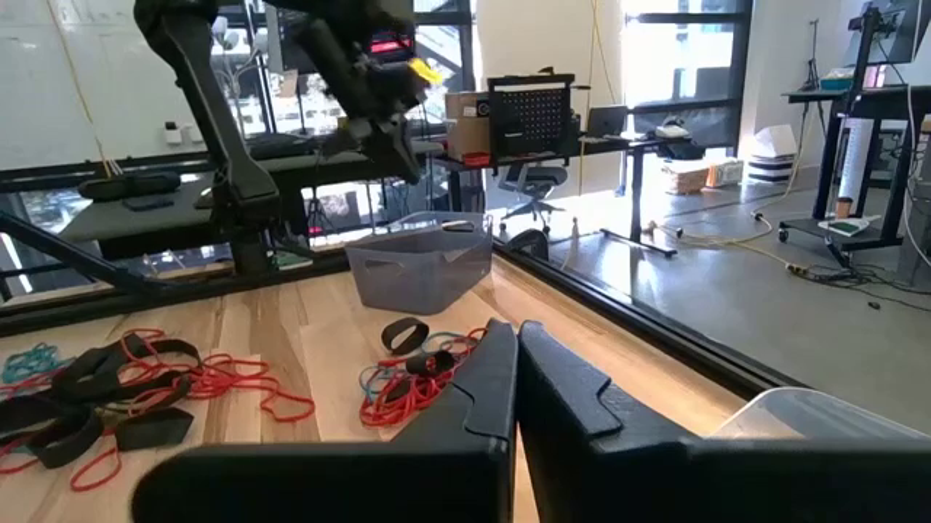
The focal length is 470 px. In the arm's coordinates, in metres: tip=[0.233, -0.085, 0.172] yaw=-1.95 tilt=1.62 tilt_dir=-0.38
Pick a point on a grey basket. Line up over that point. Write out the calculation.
Grey basket: at (418, 263)
Spot straight below the gripper: below the picture
Offset right in the picture ≈ -0.082 m
Offset up in the picture ≈ 0.423 m
Picture right, in the arm's axes = (cos(yaw), sin(yaw)) = (cos(-1.95), sin(-1.95)) = (-0.370, -0.929)
Picture up, in the arm's axes = (-sin(yaw), cos(yaw)) = (0.929, -0.370)
Move = offset right · picture right + offset up · picture up = -0.082 · (-0.370, -0.929) + 0.423 · (0.929, -0.370) = (0.423, -0.080) m
Goal = tip + move = (0.233, -0.085) + (0.423, -0.080) = (0.656, -0.165) m
Length of the move = √(0.423² + (-0.080)²) = 0.430 m
Lined up already (within 0.02 m)? 0.430 ≥ 0.02, so no
